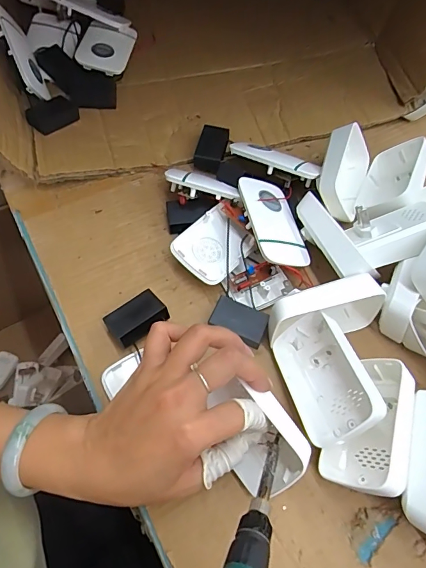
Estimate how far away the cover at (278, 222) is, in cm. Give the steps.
Endpoints: (254, 178), (290, 266)
True size ≈ 8.8 cm
Size in pixels = √((290 − 254)² + (266 − 178)²) = 95 px
Focal length ≈ 410 px
Distance from the camera = focal length × true size ÷ size in pixels = 410 × 8.8 ÷ 95 = 38.0 cm
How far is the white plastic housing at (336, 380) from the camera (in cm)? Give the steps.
Endpoints: (298, 318), (356, 435)
True size ≈ 10.3 cm
Size in pixels = √((356 − 298)² + (435 − 318)²) = 131 px
Distance from the camera = focal length × true size ÷ size in pixels = 410 × 10.3 ÷ 131 = 32.2 cm
